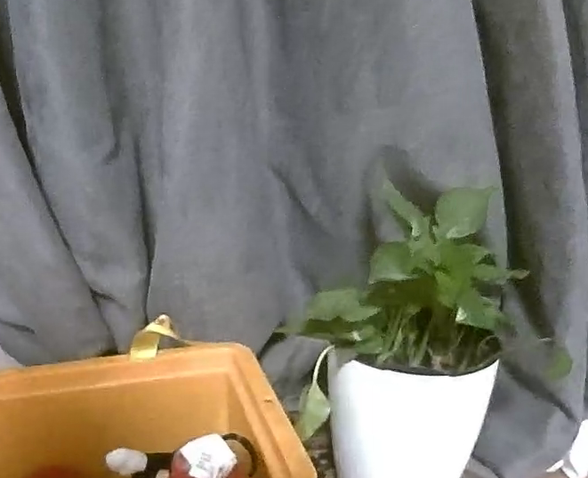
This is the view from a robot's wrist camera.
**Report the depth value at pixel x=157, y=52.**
approx. 41.3 cm

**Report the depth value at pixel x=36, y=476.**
approx. 38.8 cm

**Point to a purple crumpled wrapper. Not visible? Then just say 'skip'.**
skip

